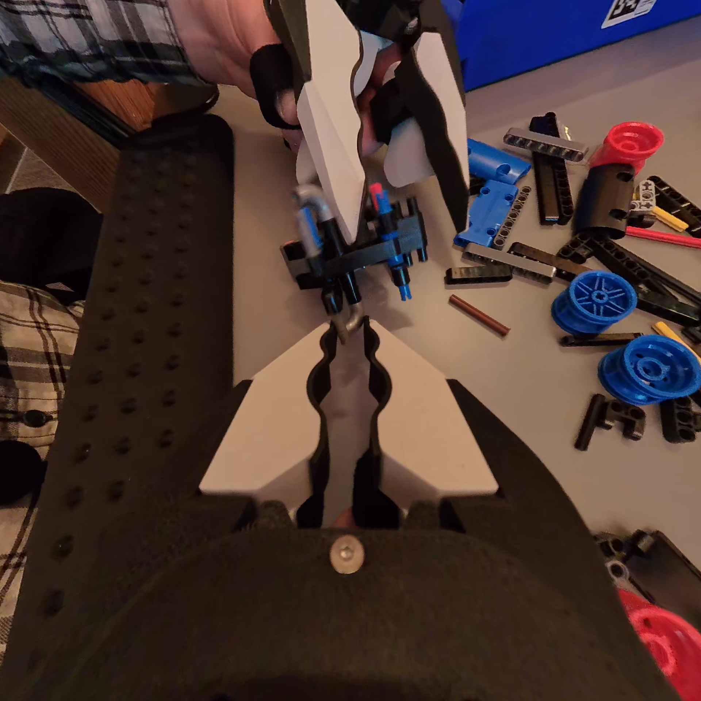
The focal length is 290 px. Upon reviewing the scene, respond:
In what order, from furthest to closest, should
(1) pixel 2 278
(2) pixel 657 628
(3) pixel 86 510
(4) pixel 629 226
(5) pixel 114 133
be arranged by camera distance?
1. (1) pixel 2 278
2. (5) pixel 114 133
3. (4) pixel 629 226
4. (3) pixel 86 510
5. (2) pixel 657 628

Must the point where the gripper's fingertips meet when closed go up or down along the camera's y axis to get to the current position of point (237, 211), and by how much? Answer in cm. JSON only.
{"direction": "up", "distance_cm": 9.7}

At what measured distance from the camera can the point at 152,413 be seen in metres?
0.159

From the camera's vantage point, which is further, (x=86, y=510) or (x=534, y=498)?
(x=86, y=510)

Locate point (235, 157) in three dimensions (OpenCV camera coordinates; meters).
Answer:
(-0.102, -0.172, 0.261)

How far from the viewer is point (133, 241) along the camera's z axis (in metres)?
0.210

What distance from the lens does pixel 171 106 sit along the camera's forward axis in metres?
0.292

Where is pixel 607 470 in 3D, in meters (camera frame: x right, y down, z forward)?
(0.122, 0.057, 0.140)

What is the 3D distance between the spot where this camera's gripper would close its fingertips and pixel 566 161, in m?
0.202

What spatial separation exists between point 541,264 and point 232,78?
0.788 feet

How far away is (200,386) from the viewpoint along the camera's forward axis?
0.165 metres

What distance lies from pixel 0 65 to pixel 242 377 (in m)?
0.301

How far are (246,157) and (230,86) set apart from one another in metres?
0.116

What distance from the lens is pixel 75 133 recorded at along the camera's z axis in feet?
1.427

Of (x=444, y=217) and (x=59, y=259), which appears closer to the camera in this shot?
(x=444, y=217)

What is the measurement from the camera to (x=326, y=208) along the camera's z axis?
0.131 meters

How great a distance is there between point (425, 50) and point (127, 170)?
0.783 ft

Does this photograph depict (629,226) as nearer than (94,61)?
Yes

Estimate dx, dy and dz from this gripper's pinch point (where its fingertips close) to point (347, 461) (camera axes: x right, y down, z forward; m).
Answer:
(-0.002, 0.074, 0.004)

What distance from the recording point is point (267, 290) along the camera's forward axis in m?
0.204

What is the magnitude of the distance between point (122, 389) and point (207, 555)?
15.8 cm

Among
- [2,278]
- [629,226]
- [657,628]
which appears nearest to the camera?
[657,628]

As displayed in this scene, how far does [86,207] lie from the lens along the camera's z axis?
424mm

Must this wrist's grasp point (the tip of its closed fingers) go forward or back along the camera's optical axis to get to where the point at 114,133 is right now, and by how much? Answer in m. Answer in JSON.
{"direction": "forward", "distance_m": 0.175}

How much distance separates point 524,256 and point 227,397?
186mm

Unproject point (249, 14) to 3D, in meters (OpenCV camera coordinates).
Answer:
(-0.052, -0.175, 0.153)

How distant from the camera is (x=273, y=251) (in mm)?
216
